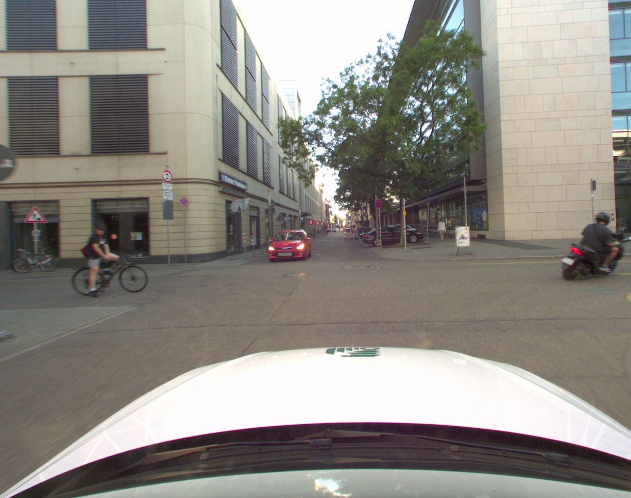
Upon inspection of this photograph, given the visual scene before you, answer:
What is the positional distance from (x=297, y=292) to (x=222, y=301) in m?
1.60

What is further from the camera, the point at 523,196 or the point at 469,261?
the point at 523,196

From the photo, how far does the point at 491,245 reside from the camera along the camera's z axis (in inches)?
665

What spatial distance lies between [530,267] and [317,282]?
6.58 m

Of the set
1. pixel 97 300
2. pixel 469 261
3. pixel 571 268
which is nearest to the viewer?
pixel 571 268

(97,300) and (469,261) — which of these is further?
(469,261)

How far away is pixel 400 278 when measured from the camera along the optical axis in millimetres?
8695

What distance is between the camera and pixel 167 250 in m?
17.9

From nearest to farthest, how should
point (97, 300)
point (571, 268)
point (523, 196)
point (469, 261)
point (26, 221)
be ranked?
point (571, 268) → point (97, 300) → point (469, 261) → point (26, 221) → point (523, 196)

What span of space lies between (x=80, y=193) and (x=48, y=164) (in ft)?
7.23

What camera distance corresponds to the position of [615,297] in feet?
18.8

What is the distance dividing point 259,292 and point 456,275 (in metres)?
5.22

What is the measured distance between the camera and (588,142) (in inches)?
725

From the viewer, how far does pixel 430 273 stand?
9295 millimetres

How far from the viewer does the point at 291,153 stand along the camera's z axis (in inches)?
916

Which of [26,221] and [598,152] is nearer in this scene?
[26,221]

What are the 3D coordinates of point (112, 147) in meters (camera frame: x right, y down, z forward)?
(-10.39, -5.24, 17.86)

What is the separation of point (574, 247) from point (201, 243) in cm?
1602

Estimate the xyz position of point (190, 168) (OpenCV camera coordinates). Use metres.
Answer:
(-6.34, -4.14, 17.50)

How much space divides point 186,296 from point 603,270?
10.1 meters

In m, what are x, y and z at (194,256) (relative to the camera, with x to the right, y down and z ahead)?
(-6.06, 0.33, 17.66)

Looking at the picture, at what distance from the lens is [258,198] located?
27495mm

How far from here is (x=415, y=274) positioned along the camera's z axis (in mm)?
9180
